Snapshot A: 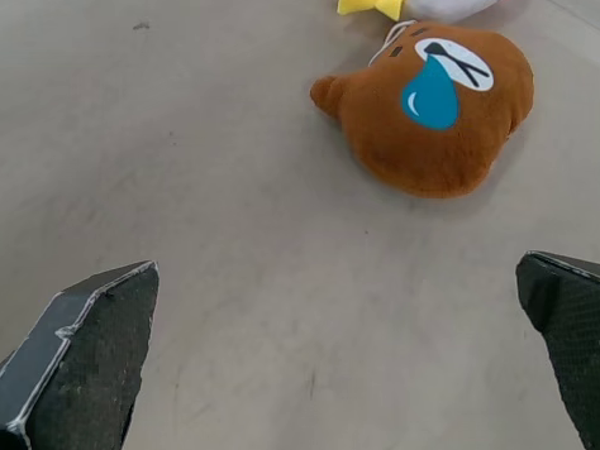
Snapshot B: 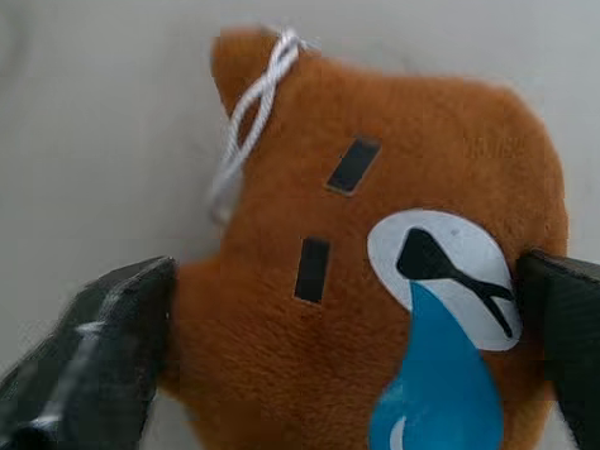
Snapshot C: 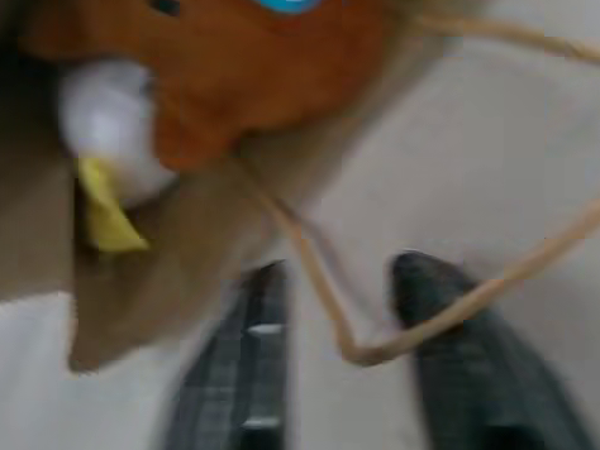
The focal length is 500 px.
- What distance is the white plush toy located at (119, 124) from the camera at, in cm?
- 15 centimetres.
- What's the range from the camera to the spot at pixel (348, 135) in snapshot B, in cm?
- 10 centimetres.
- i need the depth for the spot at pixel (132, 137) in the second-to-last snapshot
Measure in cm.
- 13 centimetres.
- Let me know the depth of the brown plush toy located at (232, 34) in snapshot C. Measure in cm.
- 13 centimetres.
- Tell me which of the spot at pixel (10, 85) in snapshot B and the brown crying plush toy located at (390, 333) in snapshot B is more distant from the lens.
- The spot at pixel (10, 85) in snapshot B.
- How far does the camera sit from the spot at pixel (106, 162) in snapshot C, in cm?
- 16 centimetres.
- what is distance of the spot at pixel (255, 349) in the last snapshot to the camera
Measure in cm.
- 7 centimetres.
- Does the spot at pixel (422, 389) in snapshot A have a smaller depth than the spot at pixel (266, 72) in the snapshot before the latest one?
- No.
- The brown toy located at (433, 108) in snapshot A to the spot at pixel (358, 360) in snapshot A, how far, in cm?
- 11 centimetres.
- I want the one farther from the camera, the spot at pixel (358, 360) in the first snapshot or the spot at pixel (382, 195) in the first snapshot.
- The spot at pixel (382, 195) in the first snapshot.
